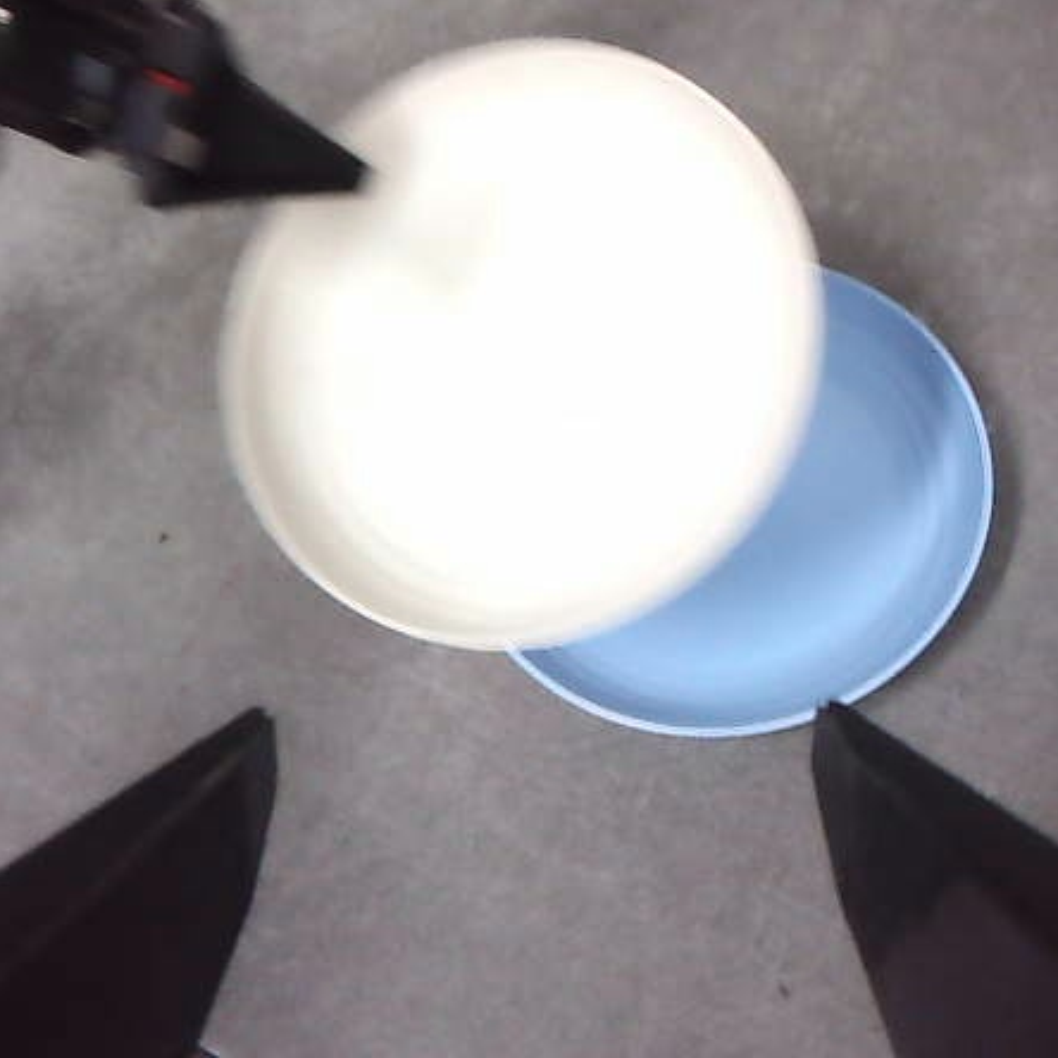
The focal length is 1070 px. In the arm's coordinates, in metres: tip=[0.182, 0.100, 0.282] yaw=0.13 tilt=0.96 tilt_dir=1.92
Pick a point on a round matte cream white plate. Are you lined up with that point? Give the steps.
Round matte cream white plate: at (520, 365)
Going straight down, the gripper lands at: (781, 1003)
Gap right in the picture ~ -0.057 m
Gap up in the picture ~ 0.185 m
Picture right, in the arm's axes = (cos(yaw), sin(yaw)) = (cos(0.13), sin(0.13)) = (0.992, 0.130)
Picture up, in the arm's axes = (-sin(yaw), cos(yaw)) = (-0.130, 0.992)
Move = gap right * picture right + gap up * picture up = -0.057 * (0.992, 0.130) + 0.185 * (-0.130, 0.992) = (-0.081, 0.176) m
Goal = tip + move = (0.182, 0.100) + (-0.081, 0.176) = (0.101, 0.276) m
Distance to move = sqrt((-0.081)**2 + 0.176**2) = 0.194 m
Lined up (within 0.02 m)? 0.194 >= 0.02, so no
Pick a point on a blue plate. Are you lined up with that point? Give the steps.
Blue plate: at (854, 568)
Going straight down, the gripper lands at: (781, 1003)
Gap right in the picture ~ 0.043 m
Gap up in the picture ~ 0.142 m
Picture right, in the arm's axes = (cos(yaw), sin(yaw)) = (cos(0.13), sin(0.13)) = (0.992, 0.130)
Picture up, in the arm's axes = (-sin(yaw), cos(yaw)) = (-0.130, 0.992)
Move = gap right * picture right + gap up * picture up = 0.043 * (0.992, 0.130) + 0.142 * (-0.130, 0.992) = (0.024, 0.146) m
Goal = tip + move = (0.182, 0.100) + (0.024, 0.146) = (0.206, 0.246) m
Distance to move = sqrt(0.024**2 + 0.146**2) = 0.148 m
Lined up (within 0.02 m)? 0.148 >= 0.02, so no
